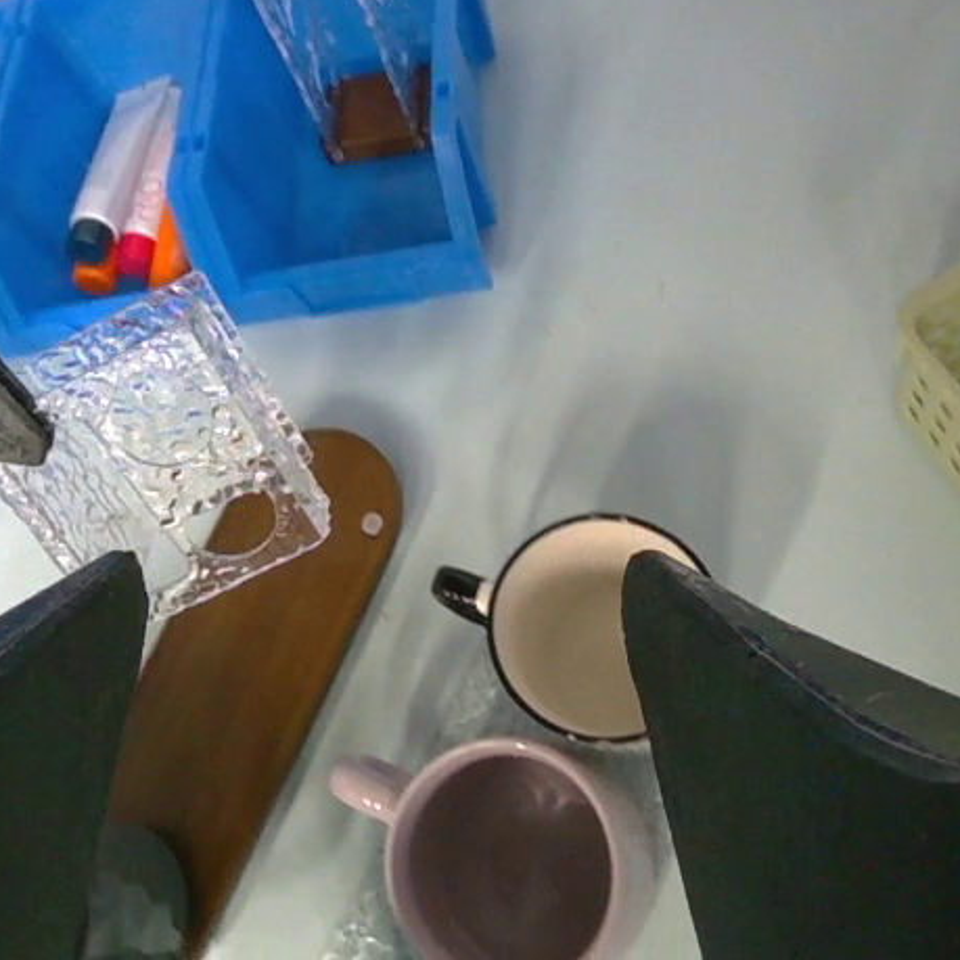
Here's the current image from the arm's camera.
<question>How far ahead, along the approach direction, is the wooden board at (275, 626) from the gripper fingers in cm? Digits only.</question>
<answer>14.8</answer>
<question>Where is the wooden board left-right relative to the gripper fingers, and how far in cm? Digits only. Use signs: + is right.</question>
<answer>-5.6</answer>
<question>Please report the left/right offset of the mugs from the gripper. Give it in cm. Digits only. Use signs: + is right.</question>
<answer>7.8</answer>
